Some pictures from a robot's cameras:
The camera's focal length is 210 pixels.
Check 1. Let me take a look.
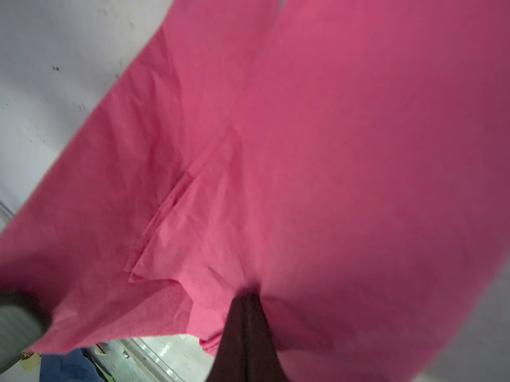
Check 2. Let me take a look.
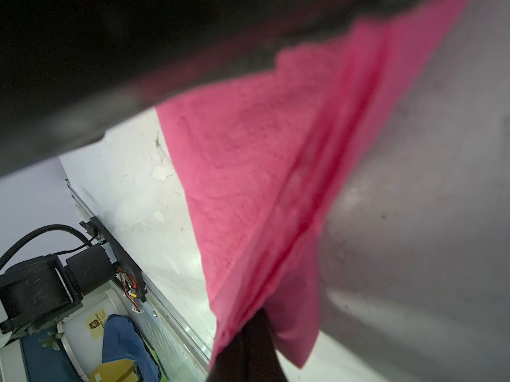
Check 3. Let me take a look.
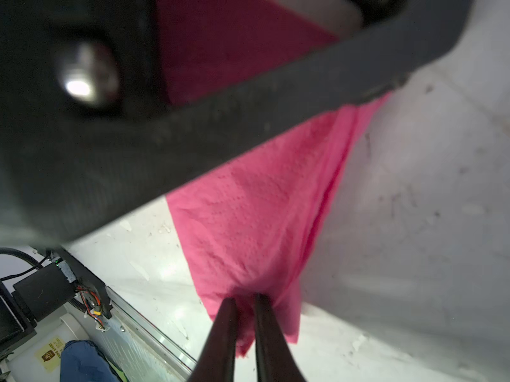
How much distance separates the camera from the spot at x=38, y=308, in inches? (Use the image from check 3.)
11.1 inches.
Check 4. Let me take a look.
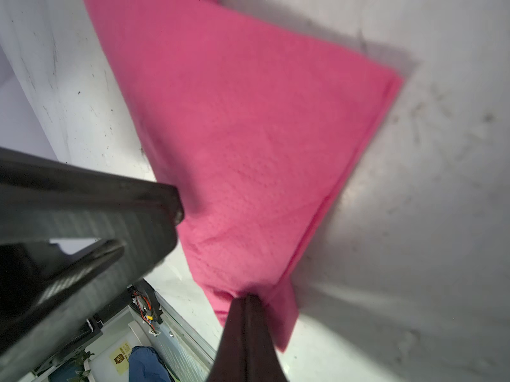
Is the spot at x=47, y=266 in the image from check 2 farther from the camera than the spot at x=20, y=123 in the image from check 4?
No.
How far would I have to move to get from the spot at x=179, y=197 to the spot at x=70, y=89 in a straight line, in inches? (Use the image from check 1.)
3.3 inches.
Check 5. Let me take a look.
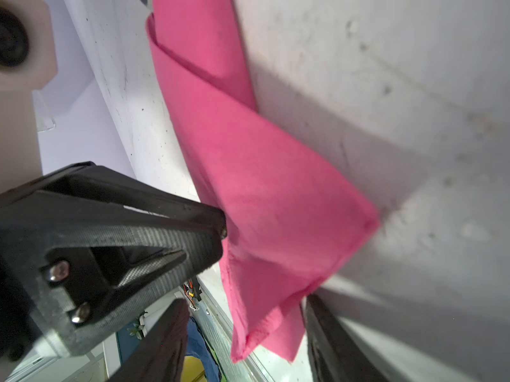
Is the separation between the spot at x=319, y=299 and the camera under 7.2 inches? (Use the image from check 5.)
Yes.
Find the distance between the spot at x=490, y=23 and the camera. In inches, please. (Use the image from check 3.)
1.8 inches.
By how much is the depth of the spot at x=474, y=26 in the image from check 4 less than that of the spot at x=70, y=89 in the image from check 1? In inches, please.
2.6 inches.
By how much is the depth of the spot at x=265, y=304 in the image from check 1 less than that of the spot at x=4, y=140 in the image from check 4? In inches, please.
14.0 inches.
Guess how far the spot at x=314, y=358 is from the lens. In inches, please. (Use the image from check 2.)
4.1 inches.
